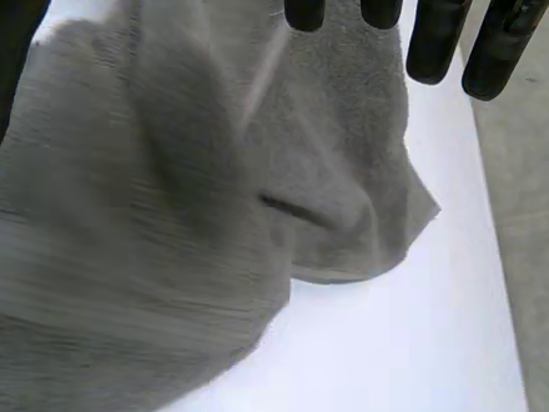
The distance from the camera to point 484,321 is 60.9 centimeters.
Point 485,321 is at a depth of 61.2 centimeters.
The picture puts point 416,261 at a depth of 53.1 centimeters.
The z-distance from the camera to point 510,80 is 76.9 centimeters.
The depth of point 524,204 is 70.5 centimeters.
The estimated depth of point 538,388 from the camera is 63.0 centimeters.
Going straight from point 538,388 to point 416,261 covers 27.9 centimeters.
